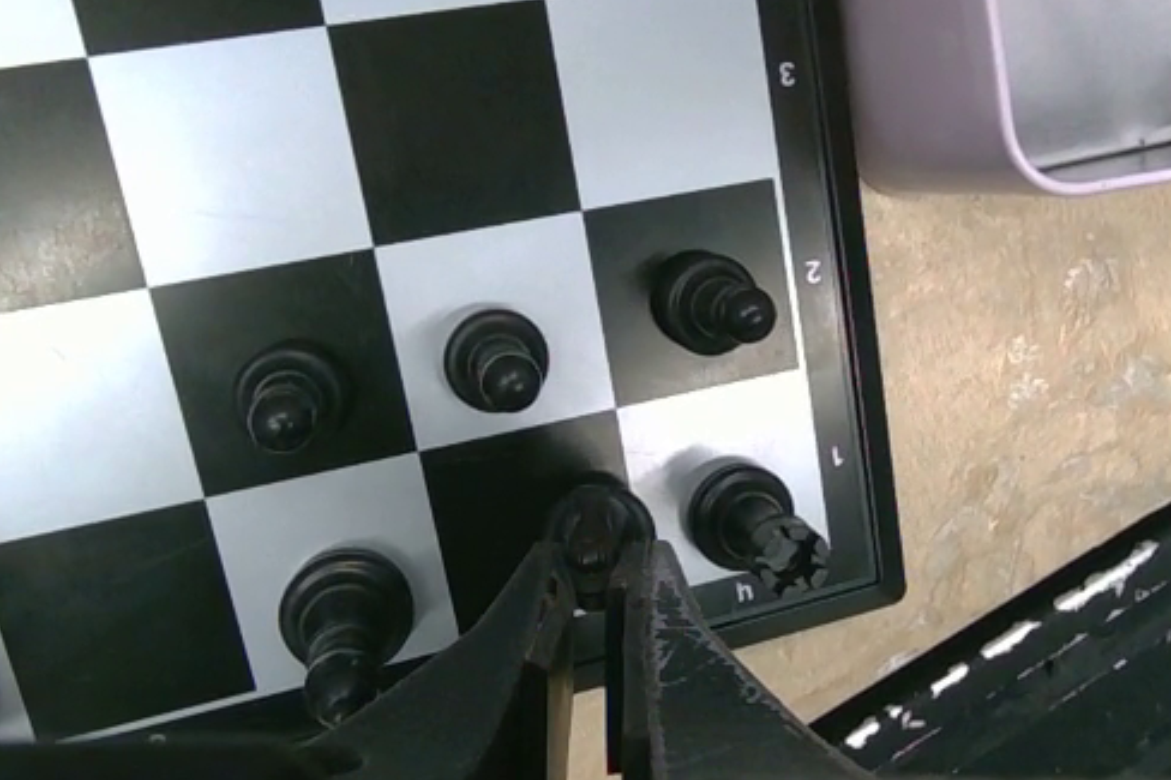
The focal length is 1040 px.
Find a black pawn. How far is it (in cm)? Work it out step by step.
Location: (711, 303)
Edges: (715, 255), (715, 354)
Apparent size = 354 - 255 = 99 px
True size: about 1.5 cm
Distance from the camera = focal length * true size / apparent size = 1040 * 1.5 / 99 = 15.8 cm
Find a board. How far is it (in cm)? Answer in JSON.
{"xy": [137, 94], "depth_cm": 14.0}
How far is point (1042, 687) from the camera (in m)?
0.212
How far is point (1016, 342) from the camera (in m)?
0.200
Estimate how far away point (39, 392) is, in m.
0.143
